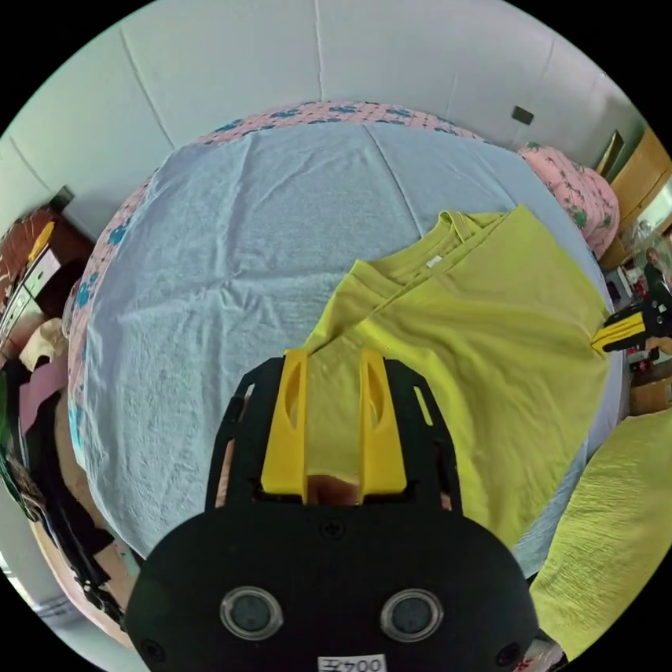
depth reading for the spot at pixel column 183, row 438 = 0.285 metres
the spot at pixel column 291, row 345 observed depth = 0.338 metres
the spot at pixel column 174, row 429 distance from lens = 0.290 metres
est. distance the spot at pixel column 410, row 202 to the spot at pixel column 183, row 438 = 0.650 metres
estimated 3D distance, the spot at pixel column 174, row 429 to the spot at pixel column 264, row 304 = 0.266 metres
